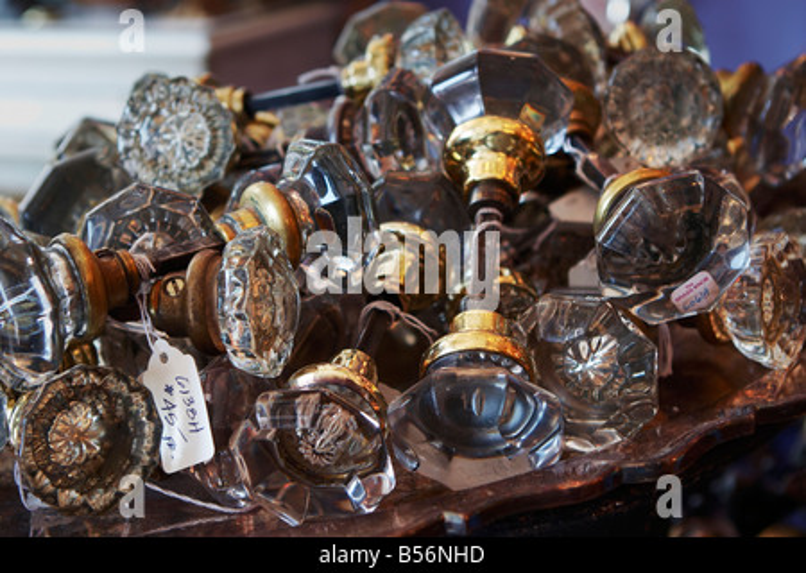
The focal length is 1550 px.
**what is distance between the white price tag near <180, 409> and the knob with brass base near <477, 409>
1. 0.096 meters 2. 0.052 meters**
1.

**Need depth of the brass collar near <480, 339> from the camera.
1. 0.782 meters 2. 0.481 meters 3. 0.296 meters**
2.

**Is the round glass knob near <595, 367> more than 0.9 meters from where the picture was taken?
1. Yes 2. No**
2.

